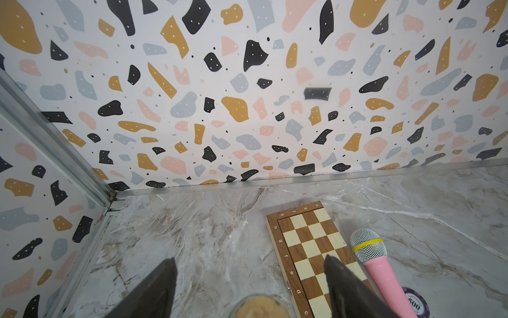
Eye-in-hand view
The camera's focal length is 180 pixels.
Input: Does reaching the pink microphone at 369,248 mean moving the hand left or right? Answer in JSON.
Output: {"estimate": "right"}
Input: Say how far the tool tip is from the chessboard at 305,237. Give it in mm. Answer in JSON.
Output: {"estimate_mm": 261}
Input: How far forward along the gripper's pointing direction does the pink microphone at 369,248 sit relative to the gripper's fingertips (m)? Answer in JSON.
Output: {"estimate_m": 0.14}
